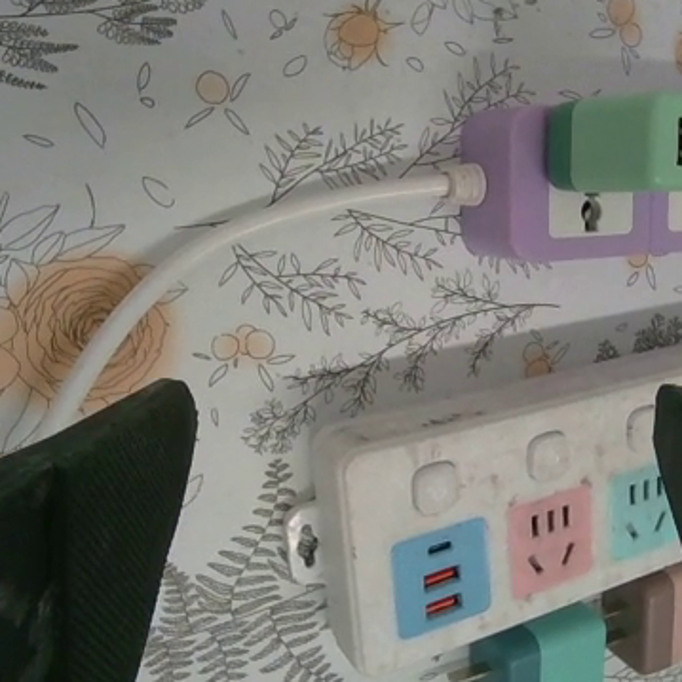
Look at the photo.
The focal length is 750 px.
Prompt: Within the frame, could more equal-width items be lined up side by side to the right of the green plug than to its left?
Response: no

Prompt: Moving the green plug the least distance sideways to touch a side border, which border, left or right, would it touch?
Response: right

